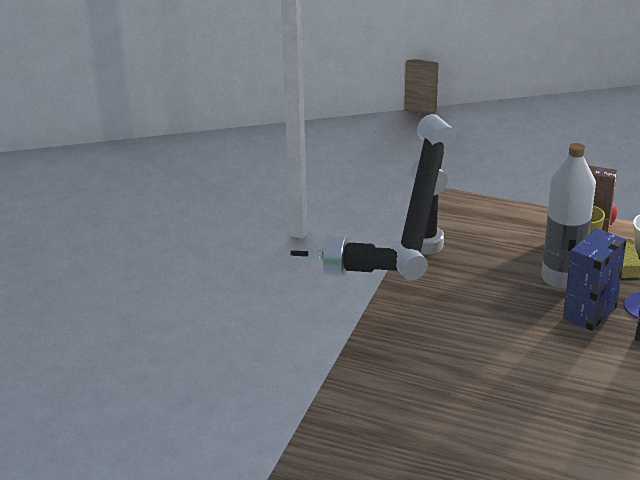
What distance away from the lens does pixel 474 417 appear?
222.0 cm

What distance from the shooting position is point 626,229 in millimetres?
2720

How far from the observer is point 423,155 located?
2.50 metres

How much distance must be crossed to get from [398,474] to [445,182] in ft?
2.33

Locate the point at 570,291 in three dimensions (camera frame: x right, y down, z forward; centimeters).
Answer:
(49.1, 10.1, 241.1)

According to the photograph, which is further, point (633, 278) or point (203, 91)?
point (203, 91)

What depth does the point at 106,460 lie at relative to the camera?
347.0 cm

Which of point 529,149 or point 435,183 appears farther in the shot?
point 529,149

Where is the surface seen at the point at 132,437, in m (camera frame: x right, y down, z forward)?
(-0.541, 0.569, 3.546)

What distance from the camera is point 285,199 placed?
4609 mm

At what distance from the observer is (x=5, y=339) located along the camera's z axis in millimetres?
3936

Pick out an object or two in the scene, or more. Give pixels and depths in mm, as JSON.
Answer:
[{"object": "box", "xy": [594, 278], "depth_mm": 2357}]

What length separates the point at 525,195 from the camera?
4.60 meters

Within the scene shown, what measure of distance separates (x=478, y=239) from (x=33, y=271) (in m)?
2.05

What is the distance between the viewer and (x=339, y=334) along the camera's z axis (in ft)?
12.88

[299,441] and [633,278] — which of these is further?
[633,278]

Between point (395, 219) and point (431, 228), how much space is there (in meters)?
1.85

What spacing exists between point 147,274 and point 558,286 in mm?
1999
